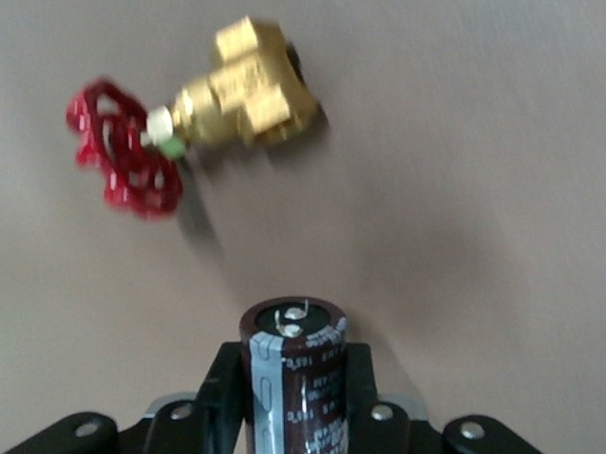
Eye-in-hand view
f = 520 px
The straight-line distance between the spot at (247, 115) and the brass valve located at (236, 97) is 0.007 m.
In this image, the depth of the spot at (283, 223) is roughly 0.190 m.
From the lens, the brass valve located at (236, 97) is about 0.162 m away.
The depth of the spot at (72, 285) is 0.239 m.
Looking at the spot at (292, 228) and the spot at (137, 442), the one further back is the spot at (292, 228).
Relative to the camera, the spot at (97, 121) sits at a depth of 0.164 m.
